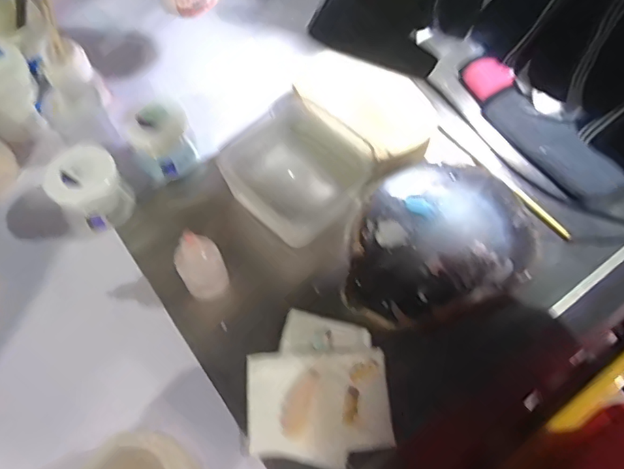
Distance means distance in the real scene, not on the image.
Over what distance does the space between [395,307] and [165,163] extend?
0.686 feet

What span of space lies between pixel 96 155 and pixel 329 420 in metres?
0.25

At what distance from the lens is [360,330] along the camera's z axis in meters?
0.35

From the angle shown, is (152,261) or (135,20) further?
(135,20)

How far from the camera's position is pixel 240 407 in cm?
33.2

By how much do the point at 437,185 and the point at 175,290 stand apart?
0.22 m

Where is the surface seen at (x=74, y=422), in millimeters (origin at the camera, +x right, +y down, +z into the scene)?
(-155, 123, 332)

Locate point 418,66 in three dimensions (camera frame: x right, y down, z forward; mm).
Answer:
(59, -93, 280)

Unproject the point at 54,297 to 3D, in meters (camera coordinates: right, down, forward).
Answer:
(-0.190, 0.046, 0.375)

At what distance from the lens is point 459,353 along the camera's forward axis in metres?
0.36

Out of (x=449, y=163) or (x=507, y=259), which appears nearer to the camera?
(x=507, y=259)

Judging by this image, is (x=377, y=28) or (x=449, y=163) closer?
(x=377, y=28)

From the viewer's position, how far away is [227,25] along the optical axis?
51.9 centimetres

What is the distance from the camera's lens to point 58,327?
1.197 feet

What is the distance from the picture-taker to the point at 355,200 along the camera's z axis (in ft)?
1.31

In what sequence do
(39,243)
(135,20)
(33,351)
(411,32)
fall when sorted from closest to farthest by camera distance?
1. (411,32)
2. (33,351)
3. (39,243)
4. (135,20)

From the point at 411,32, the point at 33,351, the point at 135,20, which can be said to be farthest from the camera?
the point at 135,20

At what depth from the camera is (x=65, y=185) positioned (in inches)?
14.18

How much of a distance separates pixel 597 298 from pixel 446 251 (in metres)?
0.25

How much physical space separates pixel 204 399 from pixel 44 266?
164 mm

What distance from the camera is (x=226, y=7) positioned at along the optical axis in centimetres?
52.0

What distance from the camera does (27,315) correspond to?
0.37m

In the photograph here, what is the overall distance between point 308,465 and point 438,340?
0.12 metres
